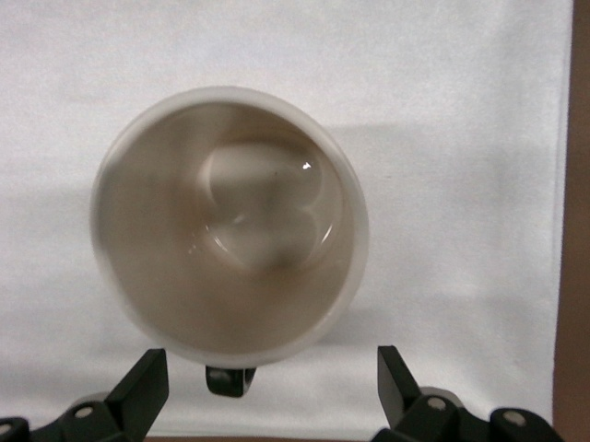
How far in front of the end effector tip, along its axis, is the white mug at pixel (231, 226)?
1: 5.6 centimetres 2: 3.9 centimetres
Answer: 2
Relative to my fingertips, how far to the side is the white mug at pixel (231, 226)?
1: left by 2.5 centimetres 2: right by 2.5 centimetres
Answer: 1
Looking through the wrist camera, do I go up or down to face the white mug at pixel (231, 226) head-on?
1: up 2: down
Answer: 1
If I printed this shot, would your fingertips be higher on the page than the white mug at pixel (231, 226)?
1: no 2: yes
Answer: 1
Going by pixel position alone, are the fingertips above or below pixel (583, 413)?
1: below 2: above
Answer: 2
